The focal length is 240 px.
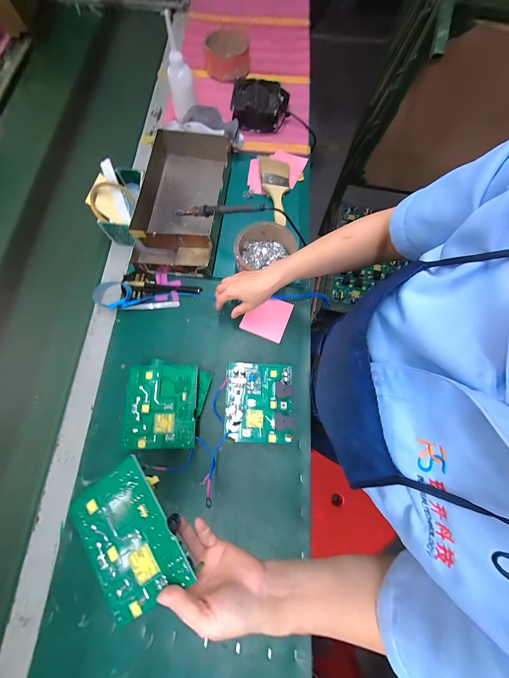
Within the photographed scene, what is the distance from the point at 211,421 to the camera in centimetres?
43.2

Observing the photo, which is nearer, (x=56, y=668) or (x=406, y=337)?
(x=406, y=337)

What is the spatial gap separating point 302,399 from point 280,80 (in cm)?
86.2

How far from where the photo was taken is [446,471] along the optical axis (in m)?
0.17

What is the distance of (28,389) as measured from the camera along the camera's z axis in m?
0.45

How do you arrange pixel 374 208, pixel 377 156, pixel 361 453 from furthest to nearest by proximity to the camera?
pixel 374 208 → pixel 377 156 → pixel 361 453

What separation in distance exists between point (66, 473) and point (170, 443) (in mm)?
193

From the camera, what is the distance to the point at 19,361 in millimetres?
463

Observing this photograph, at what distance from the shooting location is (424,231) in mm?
243

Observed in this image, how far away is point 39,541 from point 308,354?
0.54 m

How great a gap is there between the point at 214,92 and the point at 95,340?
2.532 feet

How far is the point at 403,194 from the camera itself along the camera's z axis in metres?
0.99

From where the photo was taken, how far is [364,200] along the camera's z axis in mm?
1049

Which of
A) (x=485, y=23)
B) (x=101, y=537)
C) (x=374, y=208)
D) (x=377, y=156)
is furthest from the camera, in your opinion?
(x=374, y=208)

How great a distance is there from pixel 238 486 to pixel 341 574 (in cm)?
18.5

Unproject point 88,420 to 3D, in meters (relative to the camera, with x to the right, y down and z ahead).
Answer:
(-0.298, 0.147, 0.428)

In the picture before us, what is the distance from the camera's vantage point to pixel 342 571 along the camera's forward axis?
0.27m

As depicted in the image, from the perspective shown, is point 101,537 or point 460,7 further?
point 460,7

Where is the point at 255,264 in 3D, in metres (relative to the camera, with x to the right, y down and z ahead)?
(0.003, -0.159, 0.506)

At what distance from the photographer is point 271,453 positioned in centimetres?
42.0

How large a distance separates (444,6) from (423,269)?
2.389 ft

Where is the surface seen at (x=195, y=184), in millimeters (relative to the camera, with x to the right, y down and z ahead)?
(-135, -357, 551)

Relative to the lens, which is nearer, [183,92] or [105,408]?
[105,408]
